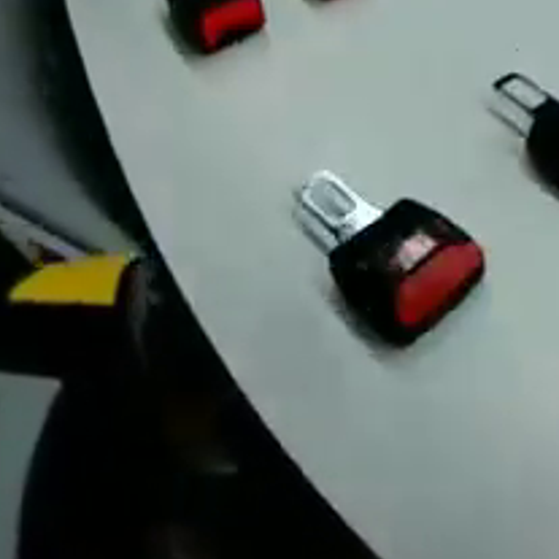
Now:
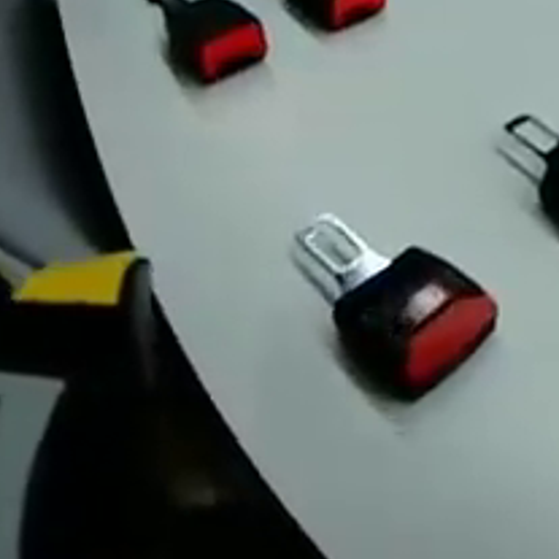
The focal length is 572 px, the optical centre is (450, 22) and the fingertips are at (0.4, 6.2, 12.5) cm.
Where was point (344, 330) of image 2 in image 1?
[339, 280]
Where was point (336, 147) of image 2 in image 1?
[332, 107]
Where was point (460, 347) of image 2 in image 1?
[449, 292]
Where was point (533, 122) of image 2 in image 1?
[521, 80]
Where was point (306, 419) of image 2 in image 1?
[309, 366]
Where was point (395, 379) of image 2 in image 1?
[388, 324]
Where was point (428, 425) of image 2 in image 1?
[420, 368]
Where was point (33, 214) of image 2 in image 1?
[45, 180]
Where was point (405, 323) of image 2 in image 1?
[395, 270]
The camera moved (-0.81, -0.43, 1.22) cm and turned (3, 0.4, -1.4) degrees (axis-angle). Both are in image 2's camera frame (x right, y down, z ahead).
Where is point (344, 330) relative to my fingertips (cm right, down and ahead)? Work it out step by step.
Match in image 1: (339, 280)
Lens distortion: too large to triangulate
Estimated depth ≈ 19.2 cm
Right of the camera ≈ -4.0 cm
Down from the camera ≈ 11.7 cm
From the fingertips = (right, down, depth) − fingertips = (-4.0, 11.7, 19.2) − (0.4, 6.2, 12.5) = (-4.4, 5.5, 6.7) cm
If I closed now, would that point be between the fingertips? no
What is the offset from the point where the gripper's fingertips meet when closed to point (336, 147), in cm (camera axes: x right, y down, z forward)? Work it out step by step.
Match in image 1: (332, 107)
Lens distortion: too large to triangulate
Estimated depth ≈ 29.6 cm
Right of the camera ≈ -6.1 cm
Down from the camera ≈ 6.7 cm
From the fingertips = (right, down, depth) − fingertips = (-6.1, 6.7, 29.6) − (0.4, 6.2, 12.5) = (-6.5, 0.5, 17.1) cm
If I closed now, would that point be between the fingertips? no
